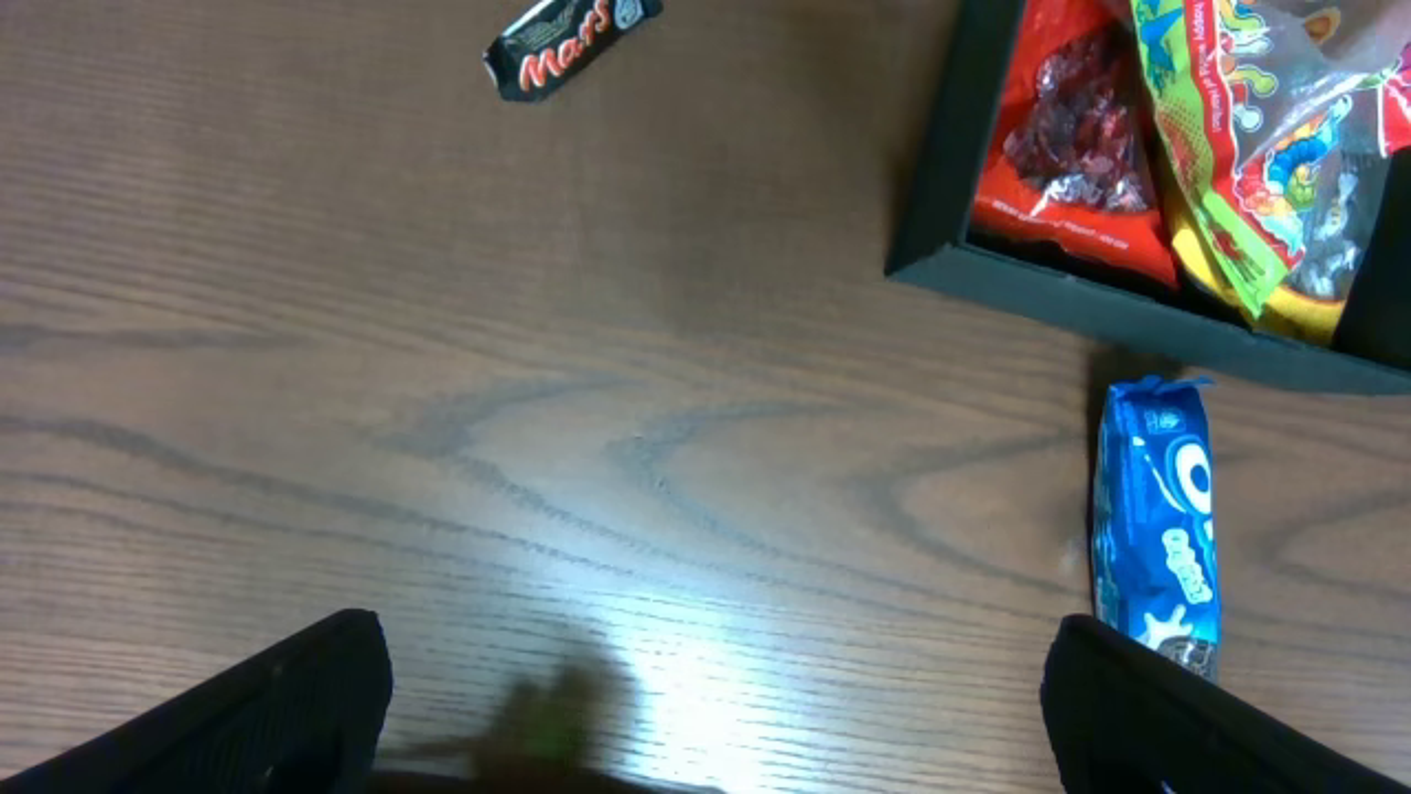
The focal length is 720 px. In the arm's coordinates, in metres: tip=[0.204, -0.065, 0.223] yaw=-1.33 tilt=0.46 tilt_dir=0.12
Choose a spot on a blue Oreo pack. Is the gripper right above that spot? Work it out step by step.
Blue Oreo pack: pixel (1154, 484)
Spot straight below the gripper: (677, 468)
Error right in the image ≈ 0.200 m
Error up in the image ≈ -0.001 m
Image right, in the arm's axes = (cos(yaw), sin(yaw)) = (cos(-1.33), sin(-1.33)) = (0.238, -0.971)
Image up, in the arm's axes = (-sin(yaw), cos(yaw)) = (0.971, 0.238)
Move = error right × image right + error up × image up = 0.200 × (0.238, -0.971) + (-0.001) × (0.971, 0.238) = (0.047, -0.194) m
Target = tip + move = (0.204, -0.065) + (0.047, -0.194) = (0.251, -0.259) m
Length of the move = √(0.047² + (-0.194)²) = 0.200 m
Lined up (within 0.02 m)? 0.200 ≥ 0.02, so no
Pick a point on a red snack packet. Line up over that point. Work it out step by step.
Red snack packet: pixel (1065, 190)
Spot straight below the gripper: (677, 468)
Error right in the image ≈ 0.156 m
Error up in the image ≈ 0.120 m
Image right, in the arm's axes = (cos(yaw), sin(yaw)) = (cos(-1.33), sin(-1.33)) = (0.238, -0.971)
Image up, in the arm's axes = (-sin(yaw), cos(yaw)) = (0.971, 0.238)
Move = error right × image right + error up × image up = 0.156 × (0.238, -0.971) + 0.120 × (0.971, 0.238) = (0.154, -0.123) m
Target = tip + move = (0.204, -0.065) + (0.154, -0.123) = (0.358, -0.188) m
Length of the move = √(0.154² + (-0.123)²) = 0.197 m
Lined up already (within 0.02 m)? 0.197 ≥ 0.02, so no
